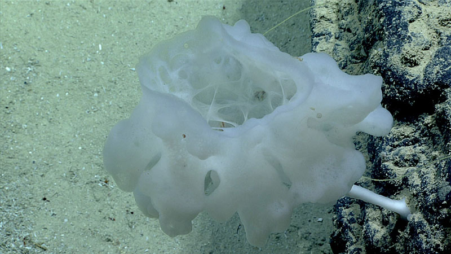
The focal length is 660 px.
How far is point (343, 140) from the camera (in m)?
0.509
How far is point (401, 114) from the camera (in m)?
0.619
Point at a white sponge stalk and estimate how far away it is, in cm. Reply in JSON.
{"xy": [381, 201], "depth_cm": 58.9}
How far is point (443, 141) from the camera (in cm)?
57.2
